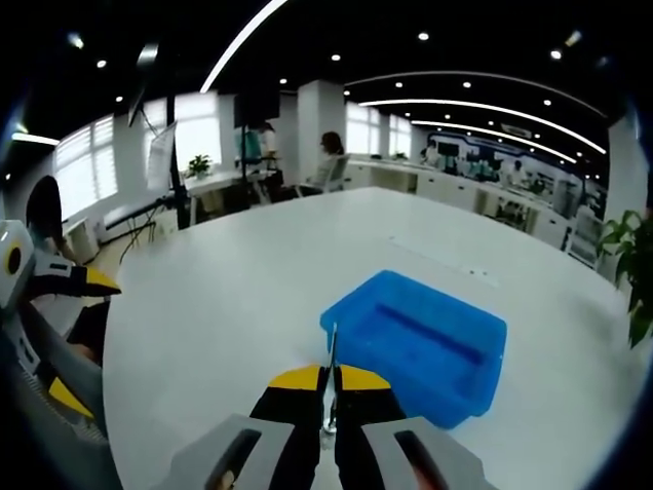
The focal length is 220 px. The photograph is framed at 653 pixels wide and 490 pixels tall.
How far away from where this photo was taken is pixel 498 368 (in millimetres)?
118

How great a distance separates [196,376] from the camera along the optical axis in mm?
167

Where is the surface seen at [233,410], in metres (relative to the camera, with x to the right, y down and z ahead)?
(-0.085, 0.147, 0.140)

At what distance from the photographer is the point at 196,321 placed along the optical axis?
243mm

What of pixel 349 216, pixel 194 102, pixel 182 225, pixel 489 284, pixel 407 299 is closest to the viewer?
pixel 407 299

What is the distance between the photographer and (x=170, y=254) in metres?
0.425

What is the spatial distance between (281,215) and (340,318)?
0.499m

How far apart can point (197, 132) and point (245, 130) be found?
3.019 metres

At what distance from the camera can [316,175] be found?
2111 mm

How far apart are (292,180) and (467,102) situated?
14.530 feet

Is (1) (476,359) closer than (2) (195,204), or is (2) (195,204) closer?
(1) (476,359)

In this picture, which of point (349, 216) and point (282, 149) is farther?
point (282, 149)

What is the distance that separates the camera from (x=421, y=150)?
5.367 meters

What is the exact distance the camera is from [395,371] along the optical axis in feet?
0.476

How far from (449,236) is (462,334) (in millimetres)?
376

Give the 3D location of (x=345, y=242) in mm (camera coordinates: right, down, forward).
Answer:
(41, -4, 465)

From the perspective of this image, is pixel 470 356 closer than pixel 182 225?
Yes

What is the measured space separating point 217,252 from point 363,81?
15.581ft

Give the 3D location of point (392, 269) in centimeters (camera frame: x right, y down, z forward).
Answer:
(11.5, 4.2, 36.5)

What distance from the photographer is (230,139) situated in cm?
395.3

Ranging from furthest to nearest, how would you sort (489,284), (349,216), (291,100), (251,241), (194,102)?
(291,100), (194,102), (349,216), (251,241), (489,284)

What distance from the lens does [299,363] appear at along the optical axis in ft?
0.646

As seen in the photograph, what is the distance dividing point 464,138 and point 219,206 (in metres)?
5.508
